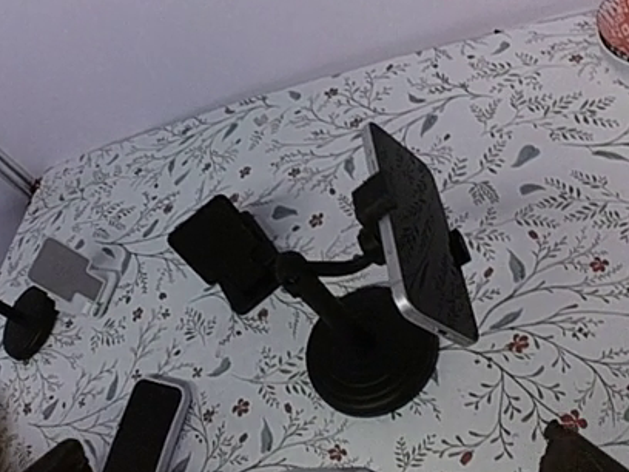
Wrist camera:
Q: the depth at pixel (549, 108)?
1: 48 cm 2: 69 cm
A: 1
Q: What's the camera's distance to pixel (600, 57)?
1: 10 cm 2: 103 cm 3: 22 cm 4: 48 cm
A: 4
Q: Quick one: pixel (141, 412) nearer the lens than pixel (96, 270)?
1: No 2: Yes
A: 2
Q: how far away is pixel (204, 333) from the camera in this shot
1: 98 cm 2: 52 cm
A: 2
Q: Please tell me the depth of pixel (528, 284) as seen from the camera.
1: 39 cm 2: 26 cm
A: 1
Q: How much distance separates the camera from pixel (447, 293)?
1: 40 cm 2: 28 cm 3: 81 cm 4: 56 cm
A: 2
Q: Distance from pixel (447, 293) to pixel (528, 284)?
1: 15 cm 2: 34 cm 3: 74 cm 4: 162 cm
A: 1
